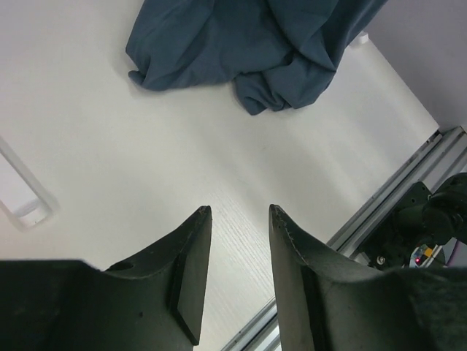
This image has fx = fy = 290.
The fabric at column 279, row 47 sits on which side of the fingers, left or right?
Should be right.
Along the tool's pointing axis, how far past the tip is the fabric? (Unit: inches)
Still 14.0 inches.
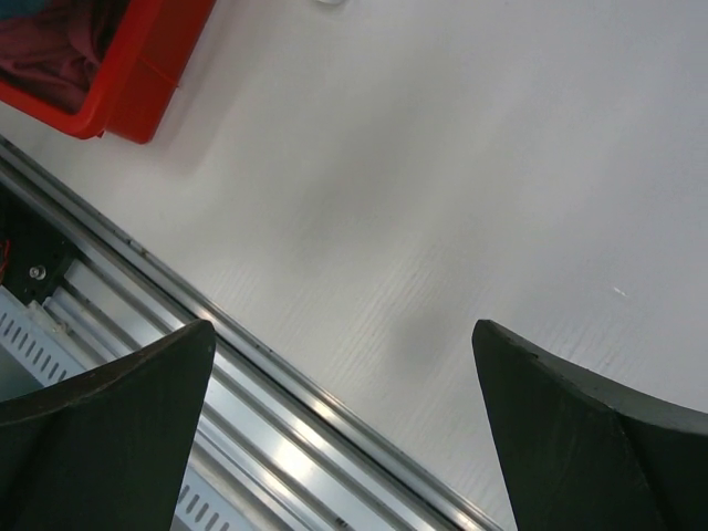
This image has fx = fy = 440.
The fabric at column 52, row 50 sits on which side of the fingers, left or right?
Should be left.
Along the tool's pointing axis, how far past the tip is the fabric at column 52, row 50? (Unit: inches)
Still 10.5 inches.
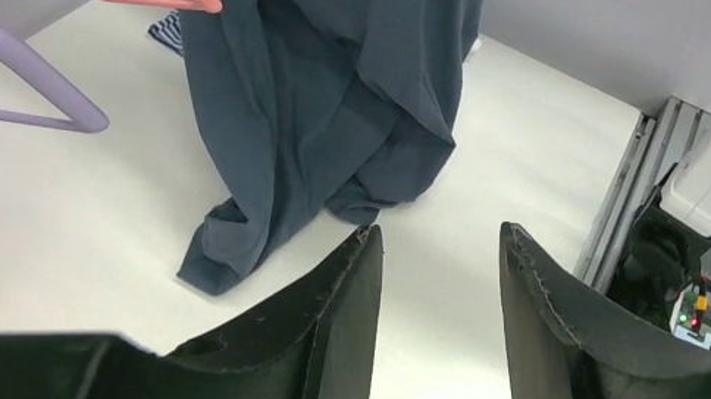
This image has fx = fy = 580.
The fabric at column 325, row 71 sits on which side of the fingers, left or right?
Should be left.
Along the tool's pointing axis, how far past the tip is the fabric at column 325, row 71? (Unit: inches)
Still 13.9 inches.
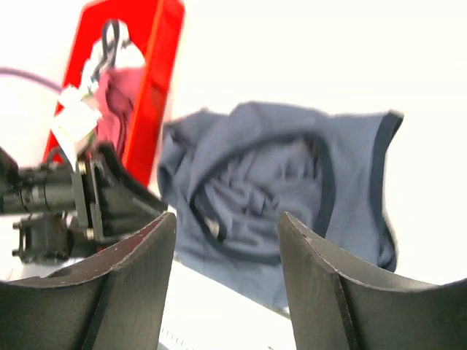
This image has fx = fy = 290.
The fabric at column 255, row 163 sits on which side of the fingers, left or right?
Should be right.
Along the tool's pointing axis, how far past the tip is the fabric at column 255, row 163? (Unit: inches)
Still 7.4 inches.
